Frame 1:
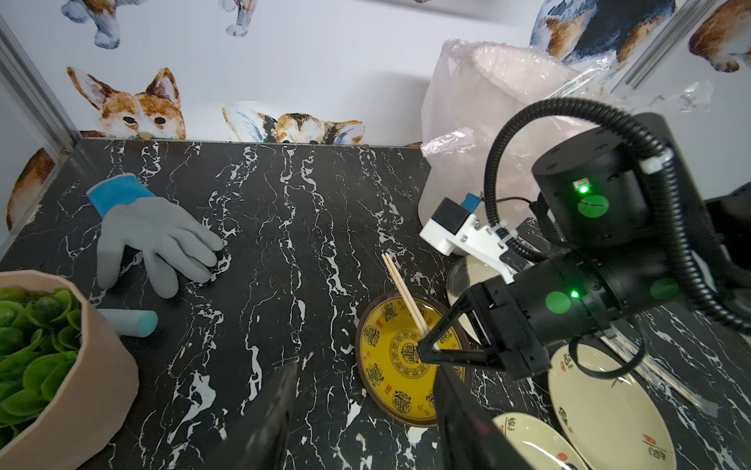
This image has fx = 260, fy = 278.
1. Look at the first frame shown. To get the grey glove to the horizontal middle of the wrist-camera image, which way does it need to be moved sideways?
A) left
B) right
B)
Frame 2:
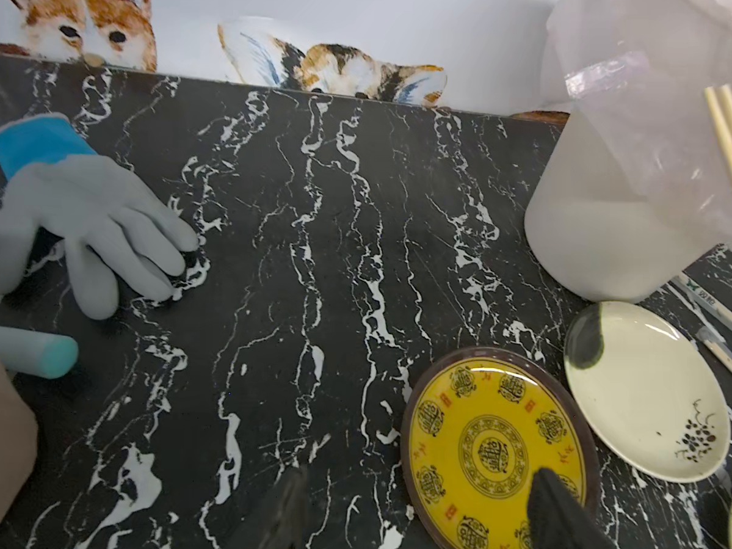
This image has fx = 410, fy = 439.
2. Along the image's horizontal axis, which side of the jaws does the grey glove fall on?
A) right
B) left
B)
